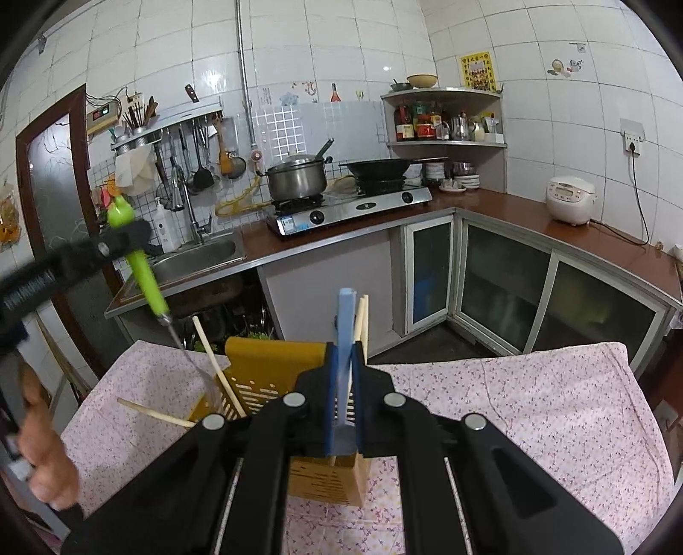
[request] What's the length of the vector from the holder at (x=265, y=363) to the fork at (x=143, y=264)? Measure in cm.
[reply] 13.1 centimeters
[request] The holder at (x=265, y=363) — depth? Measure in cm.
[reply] 21.4 centimeters
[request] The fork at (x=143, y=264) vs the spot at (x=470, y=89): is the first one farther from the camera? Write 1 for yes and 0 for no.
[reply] 0
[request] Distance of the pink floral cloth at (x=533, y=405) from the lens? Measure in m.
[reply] 0.256 meters
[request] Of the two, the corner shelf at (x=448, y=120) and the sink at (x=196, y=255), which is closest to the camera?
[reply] the sink
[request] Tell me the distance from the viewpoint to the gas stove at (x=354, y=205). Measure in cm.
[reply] 99.6 centimeters
